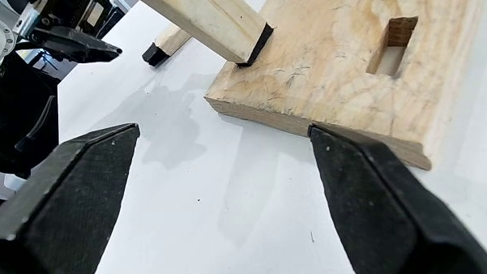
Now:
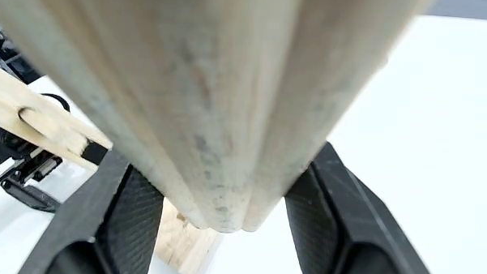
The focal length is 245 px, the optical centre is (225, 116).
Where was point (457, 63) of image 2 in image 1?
out of view
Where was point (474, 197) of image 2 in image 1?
out of view
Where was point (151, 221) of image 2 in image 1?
on the gripper
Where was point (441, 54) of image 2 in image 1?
out of view
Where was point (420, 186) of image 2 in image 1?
out of view
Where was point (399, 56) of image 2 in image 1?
out of view
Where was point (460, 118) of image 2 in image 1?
out of view
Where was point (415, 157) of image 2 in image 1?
out of view
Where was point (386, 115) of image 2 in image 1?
out of view
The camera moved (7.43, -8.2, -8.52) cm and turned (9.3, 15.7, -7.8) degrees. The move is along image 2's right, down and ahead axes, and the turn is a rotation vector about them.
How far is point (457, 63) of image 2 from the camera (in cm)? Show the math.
In image 1: out of view, so can't triangulate
Estimated depth ≈ 27.8 cm
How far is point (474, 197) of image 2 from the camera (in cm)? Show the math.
In image 1: out of view, so can't triangulate
Estimated depth ≈ 18.4 cm
